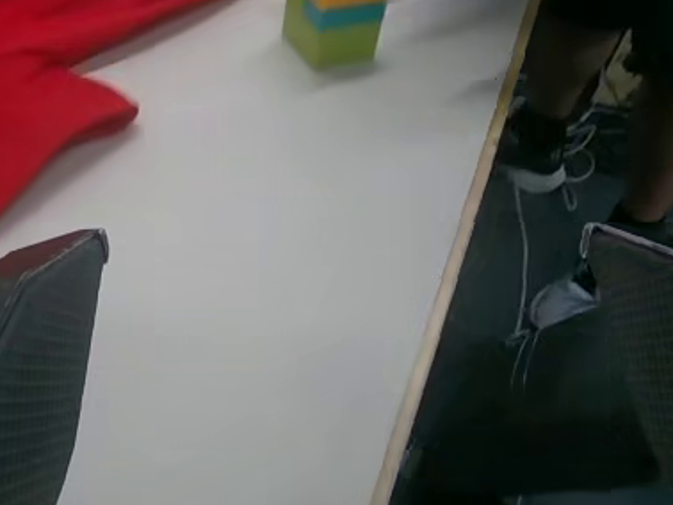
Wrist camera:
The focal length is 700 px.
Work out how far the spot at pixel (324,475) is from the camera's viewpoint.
16.8 cm.

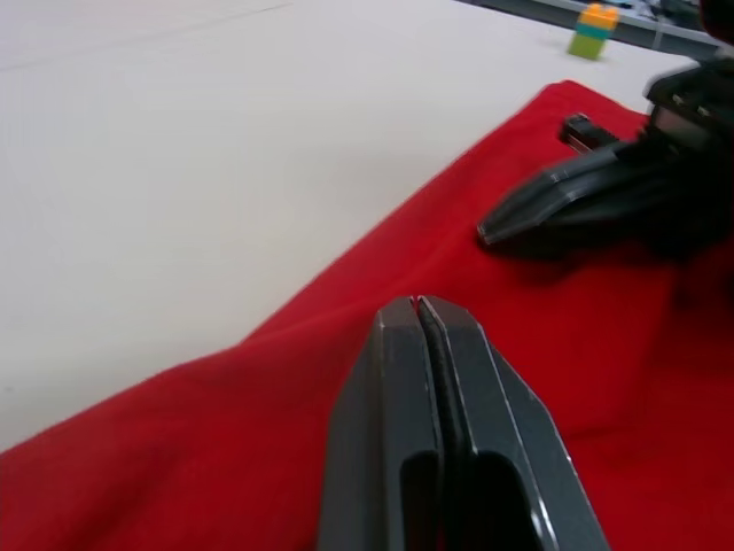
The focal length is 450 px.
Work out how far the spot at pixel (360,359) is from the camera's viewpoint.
7.5 cm.

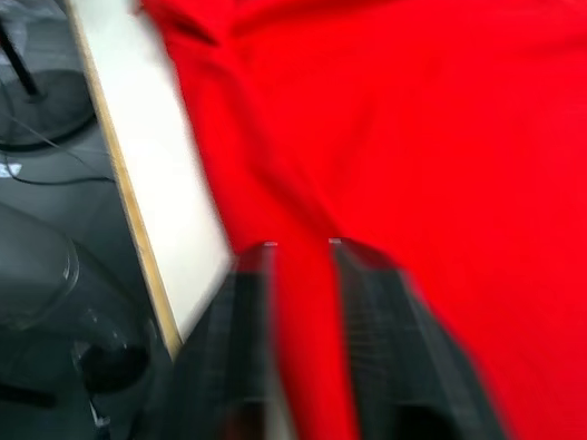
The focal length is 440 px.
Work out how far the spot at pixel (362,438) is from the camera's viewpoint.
7.2 cm.

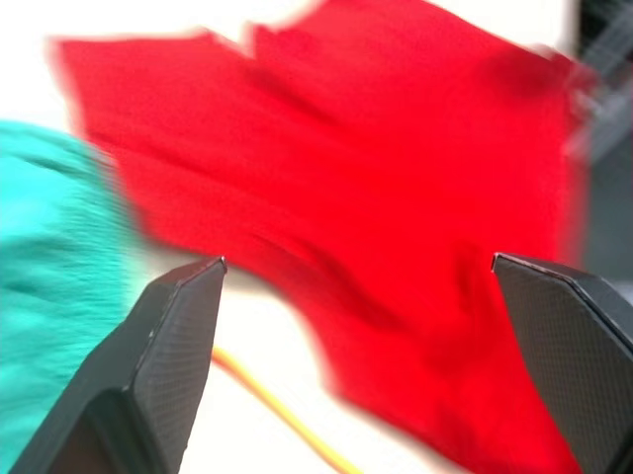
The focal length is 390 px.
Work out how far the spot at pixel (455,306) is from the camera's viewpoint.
19.5 cm.

